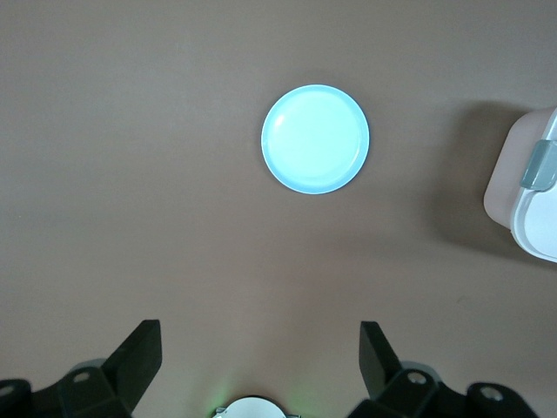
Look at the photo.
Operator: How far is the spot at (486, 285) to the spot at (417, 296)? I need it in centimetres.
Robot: About 13.1 centimetres.
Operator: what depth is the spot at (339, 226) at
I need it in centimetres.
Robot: Close to 63.2 centimetres.
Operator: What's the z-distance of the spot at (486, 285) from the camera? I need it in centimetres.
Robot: I'd estimate 63.6 centimetres.
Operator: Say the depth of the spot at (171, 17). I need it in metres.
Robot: Somewhere near 0.574 metres.
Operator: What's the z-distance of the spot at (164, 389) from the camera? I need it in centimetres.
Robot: I'd estimate 73.8 centimetres.
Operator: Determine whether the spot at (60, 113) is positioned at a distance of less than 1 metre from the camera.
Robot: yes
